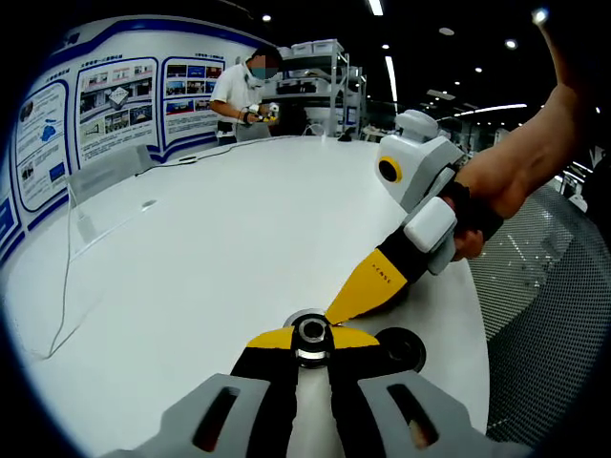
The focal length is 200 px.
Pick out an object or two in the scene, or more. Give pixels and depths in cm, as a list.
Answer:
- metal wheel [311, 330]: 12.5 cm

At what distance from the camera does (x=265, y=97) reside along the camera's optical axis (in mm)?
2095

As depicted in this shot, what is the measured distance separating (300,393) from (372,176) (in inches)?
20.96

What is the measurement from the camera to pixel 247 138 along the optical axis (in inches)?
54.98

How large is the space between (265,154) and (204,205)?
52.7 cm

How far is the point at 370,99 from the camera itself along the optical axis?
4.531m

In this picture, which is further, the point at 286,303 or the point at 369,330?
the point at 286,303

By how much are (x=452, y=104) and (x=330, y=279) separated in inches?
277.55

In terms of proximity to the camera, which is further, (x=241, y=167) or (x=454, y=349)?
(x=241, y=167)

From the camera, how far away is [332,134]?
89.62 inches

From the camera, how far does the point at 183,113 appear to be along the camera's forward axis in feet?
5.406

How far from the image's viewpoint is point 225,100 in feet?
3.522

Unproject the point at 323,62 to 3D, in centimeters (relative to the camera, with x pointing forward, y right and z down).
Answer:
(184.8, 15.6, -215.1)

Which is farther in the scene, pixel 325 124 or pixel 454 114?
pixel 454 114

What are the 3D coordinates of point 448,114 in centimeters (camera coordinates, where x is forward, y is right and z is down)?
(434.5, 425.5, -372.8)

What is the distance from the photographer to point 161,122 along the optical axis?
1446mm

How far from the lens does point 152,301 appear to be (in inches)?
5.78
